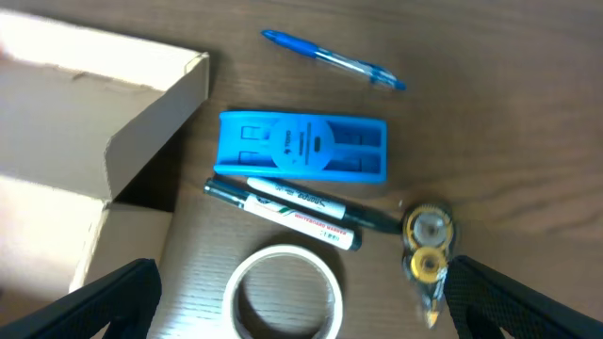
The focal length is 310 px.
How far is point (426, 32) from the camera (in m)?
0.30
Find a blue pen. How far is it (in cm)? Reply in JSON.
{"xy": [380, 75], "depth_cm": 28.3}
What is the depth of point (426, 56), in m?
0.29
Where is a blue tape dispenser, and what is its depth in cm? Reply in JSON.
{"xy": [277, 144], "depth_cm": 24.9}
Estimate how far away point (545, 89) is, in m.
0.29
